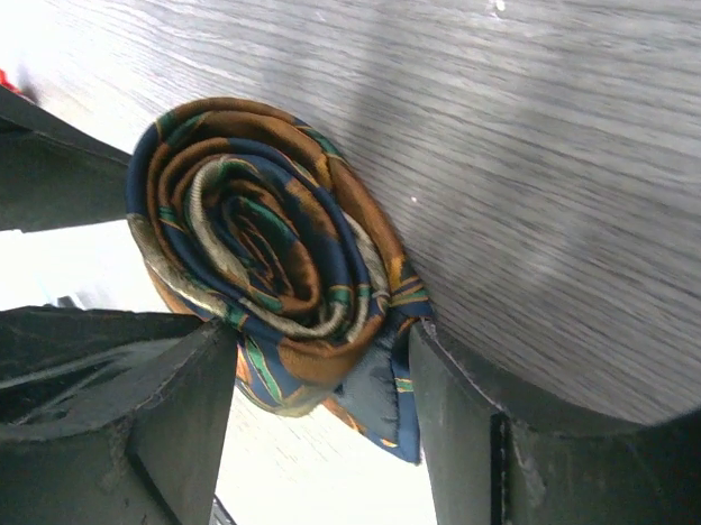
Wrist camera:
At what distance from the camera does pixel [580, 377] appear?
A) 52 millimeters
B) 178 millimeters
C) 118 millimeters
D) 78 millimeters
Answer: C)
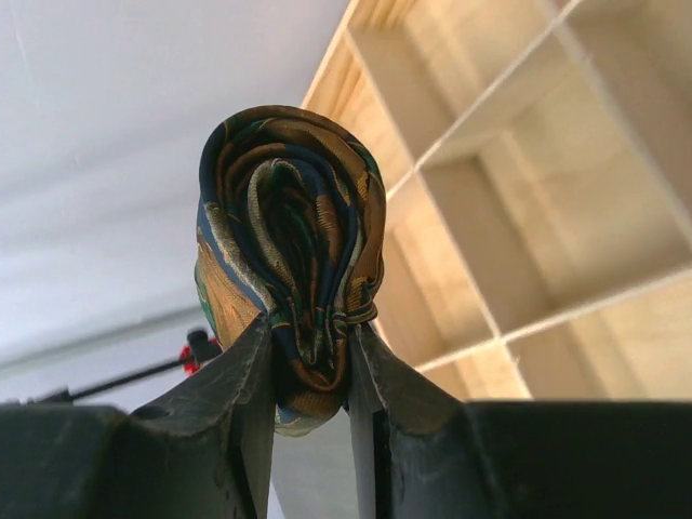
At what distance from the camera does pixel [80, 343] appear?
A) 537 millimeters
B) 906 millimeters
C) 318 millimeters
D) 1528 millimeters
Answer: B)
